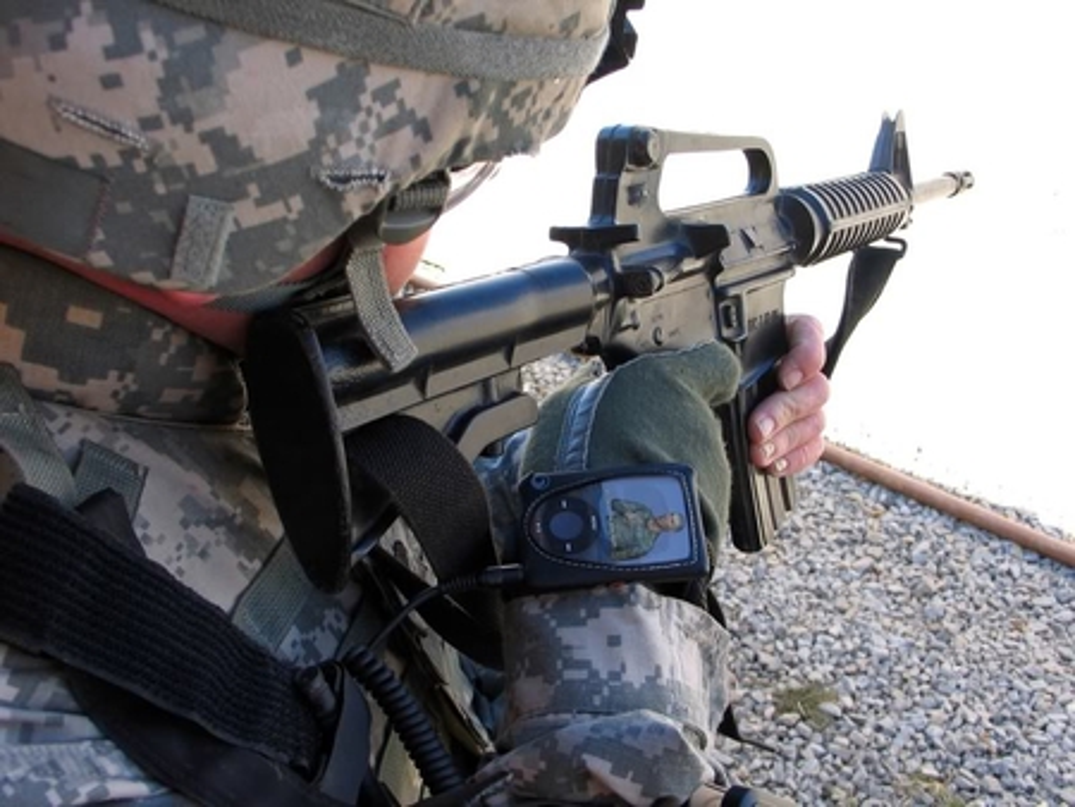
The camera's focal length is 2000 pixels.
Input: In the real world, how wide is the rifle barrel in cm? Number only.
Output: 1.6
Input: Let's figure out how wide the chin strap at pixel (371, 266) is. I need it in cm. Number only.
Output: 1.6
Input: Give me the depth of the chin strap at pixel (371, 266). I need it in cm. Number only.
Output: 89.3
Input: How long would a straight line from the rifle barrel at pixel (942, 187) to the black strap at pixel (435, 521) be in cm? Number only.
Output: 76.7
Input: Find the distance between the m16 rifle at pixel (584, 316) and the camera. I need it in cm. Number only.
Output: 107.7
